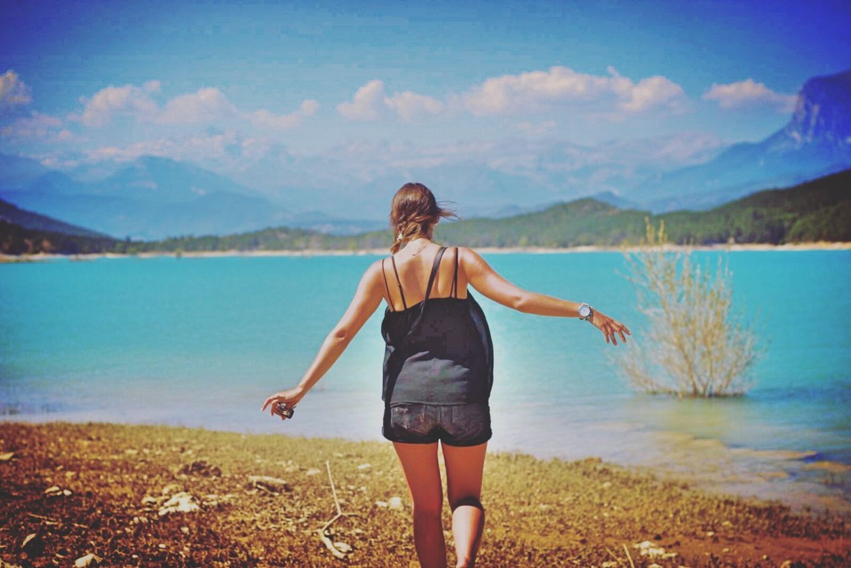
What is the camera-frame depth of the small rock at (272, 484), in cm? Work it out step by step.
Edges: (248, 480), (291, 488)
Real size across the line of sight ≈ 36.0 cm
Size in the image = √((291 − 248)² + (488 − 480)²) = 44 px
Focal length ≈ 840 px
Distance from the camera = focal length × real size / size in the image = 840 × 36.0 / 44 = 687.3 cm
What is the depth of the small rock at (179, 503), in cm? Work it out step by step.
Edges: (158, 511), (199, 506)
Real size across the line of sight ≈ 30.3 cm
Size in the image = √((199 − 158)² + (511 − 506)²) = 41 px
Distance from the camera = focal length × real size / size in the image = 840 × 30.3 / 41 = 620.8 cm
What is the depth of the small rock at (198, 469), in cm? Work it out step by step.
Edges: (180, 469), (221, 472)
Real size across the line of sight ≈ 36.3 cm
Size in the image = √((221 − 180)² + (472 − 469)²) = 41 px
Distance from the camera = focal length × real size / size in the image = 840 × 36.3 / 41 = 743.7 cm
